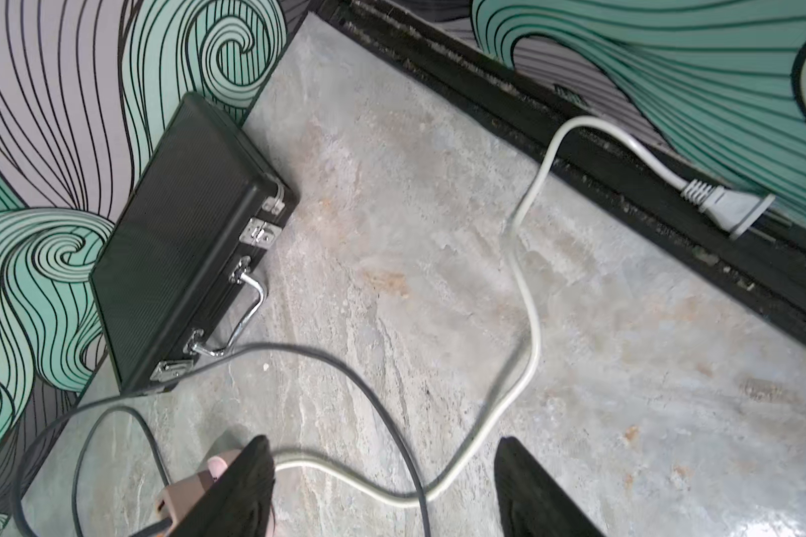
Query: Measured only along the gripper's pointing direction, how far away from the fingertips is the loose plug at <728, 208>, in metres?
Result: 0.150 m
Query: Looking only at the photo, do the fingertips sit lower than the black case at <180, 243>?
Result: yep
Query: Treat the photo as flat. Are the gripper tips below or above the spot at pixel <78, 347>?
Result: below
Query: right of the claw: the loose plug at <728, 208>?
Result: yep
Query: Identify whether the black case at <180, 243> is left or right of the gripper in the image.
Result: left
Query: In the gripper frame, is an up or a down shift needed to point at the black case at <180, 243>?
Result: down
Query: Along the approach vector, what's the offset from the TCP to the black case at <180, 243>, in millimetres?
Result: 290 mm
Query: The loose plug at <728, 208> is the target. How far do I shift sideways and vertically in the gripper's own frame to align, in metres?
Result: right by 0.224 m, then up by 0.020 m
